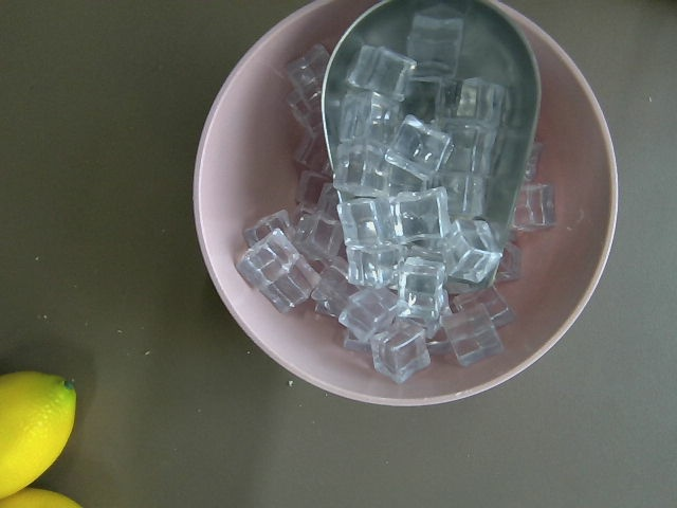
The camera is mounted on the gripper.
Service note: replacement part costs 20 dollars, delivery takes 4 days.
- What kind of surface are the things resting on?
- They are on a plain, grey-brown surface.
- What's the depth of the lemon near (26, 428) in this frame? Tell me briefly.
- Maybe 0.281m.
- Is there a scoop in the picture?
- Yes, there is a scoop in the picture.
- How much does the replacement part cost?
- The replacement part costs 20 dollars.
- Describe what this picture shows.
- A pink bowl holds clear ice-like cubes and a metallic-looking scoop, with two yellow lemons partly in view at the lower left.
